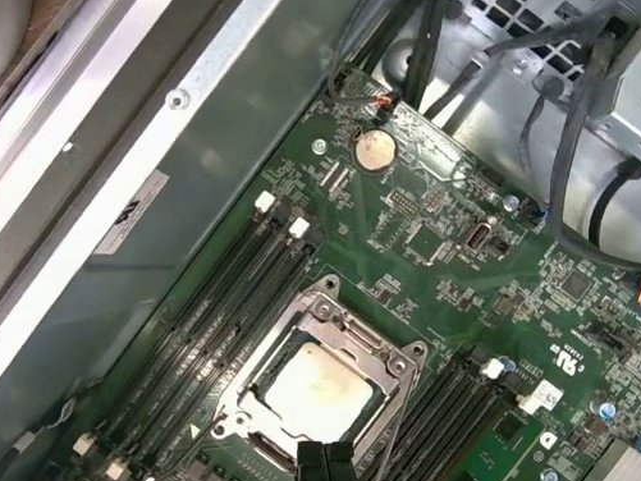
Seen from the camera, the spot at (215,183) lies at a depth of 8.2 inches.
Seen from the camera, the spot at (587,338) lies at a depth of 10.3 inches.
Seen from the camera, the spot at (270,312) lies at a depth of 10.0 inches.
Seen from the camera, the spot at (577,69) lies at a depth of 10.3 inches.
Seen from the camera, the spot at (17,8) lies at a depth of 10.5 inches.
